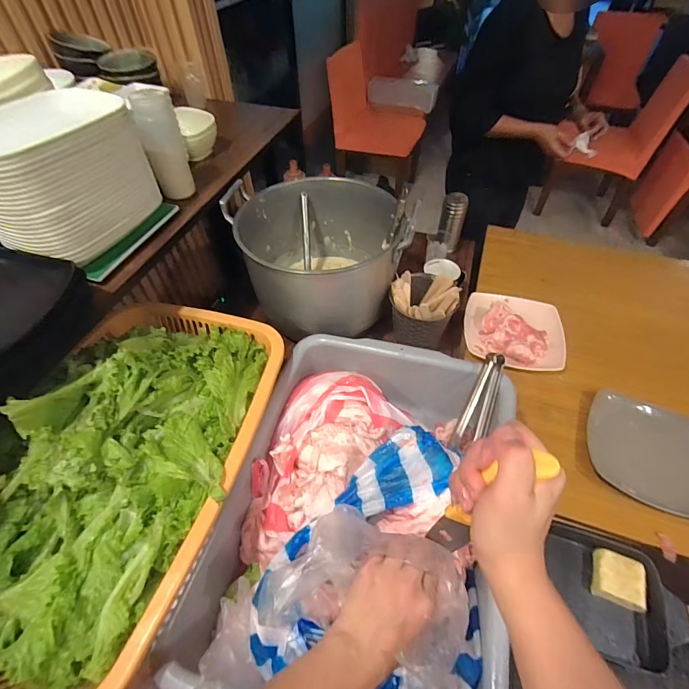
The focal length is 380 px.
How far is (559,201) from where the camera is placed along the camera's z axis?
92.73 inches

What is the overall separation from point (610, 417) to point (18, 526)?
35.73 inches

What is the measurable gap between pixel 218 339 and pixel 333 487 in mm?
295

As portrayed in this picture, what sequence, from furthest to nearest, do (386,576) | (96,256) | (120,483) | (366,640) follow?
(96,256) → (120,483) → (386,576) → (366,640)

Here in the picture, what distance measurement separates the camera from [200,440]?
1.659ft

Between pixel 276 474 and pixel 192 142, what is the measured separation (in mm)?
657

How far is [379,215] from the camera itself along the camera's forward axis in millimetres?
881

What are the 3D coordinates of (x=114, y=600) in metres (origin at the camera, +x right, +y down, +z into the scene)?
(-0.244, 0.271, 0.398)

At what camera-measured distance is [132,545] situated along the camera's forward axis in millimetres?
438

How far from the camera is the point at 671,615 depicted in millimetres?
496

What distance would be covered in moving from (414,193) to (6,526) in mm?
2608

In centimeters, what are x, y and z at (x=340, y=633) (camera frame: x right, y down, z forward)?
(-0.3, 27.0, 35.1)

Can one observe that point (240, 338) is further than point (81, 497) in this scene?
Yes

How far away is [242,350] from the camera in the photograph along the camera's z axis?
62.3 centimetres

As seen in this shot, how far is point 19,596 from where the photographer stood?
1.293 feet

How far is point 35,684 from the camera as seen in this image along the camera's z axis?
38.2 centimetres

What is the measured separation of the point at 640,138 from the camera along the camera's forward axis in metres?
1.849

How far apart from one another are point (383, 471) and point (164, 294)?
103.8cm

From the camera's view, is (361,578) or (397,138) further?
(397,138)

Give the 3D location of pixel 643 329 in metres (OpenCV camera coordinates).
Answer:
(0.714, -0.035, 0.895)

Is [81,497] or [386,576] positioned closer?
[386,576]

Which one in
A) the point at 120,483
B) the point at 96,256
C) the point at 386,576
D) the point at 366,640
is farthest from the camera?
the point at 96,256

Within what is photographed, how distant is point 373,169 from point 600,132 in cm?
169.9
